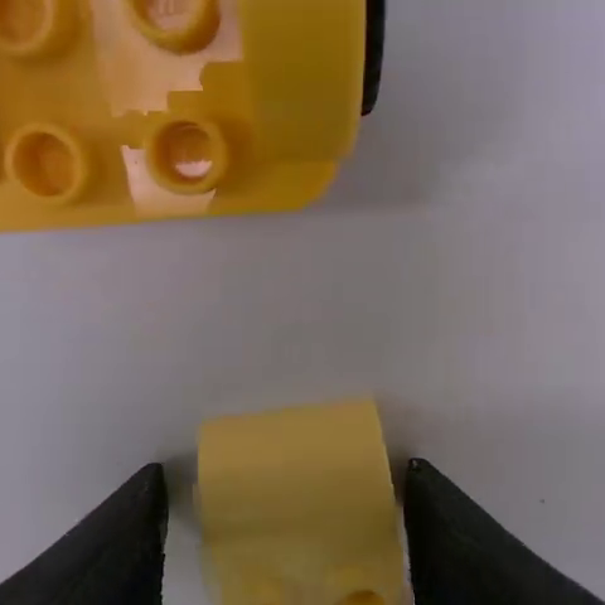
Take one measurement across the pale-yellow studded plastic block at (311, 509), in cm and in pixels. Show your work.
Physical size: about 3.0 cm
Opposite edges: (201, 519), (394, 502)
Size in pixels = sqrt((394 - 201)^2 + (519 - 502)^2) = 194 px
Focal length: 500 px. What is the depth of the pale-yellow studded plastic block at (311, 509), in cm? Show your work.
Depth = focal length * physical size / size in pixels = 500 * 3.0 / 194 = 7.7 cm
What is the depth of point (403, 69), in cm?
7.1
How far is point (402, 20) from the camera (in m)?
0.069
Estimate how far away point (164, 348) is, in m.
0.086
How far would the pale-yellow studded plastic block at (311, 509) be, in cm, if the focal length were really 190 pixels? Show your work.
Depth = focal length * physical size / size in pixels = 190 * 3.0 / 194 = 2.9 cm
